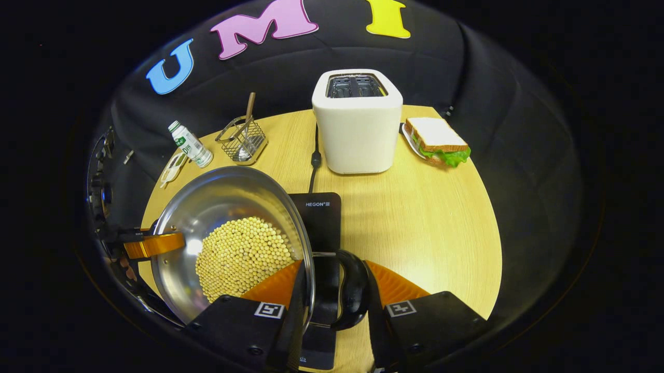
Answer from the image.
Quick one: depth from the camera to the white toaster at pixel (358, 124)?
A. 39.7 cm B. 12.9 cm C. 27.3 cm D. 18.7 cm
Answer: D
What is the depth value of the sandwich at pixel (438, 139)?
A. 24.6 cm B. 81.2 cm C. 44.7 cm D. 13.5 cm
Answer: A
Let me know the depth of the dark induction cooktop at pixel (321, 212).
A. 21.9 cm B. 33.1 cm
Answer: A
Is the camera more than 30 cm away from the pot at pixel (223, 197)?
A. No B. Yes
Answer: A
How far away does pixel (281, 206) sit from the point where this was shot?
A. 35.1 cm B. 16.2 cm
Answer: B
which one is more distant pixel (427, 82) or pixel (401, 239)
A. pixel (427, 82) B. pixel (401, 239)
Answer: A
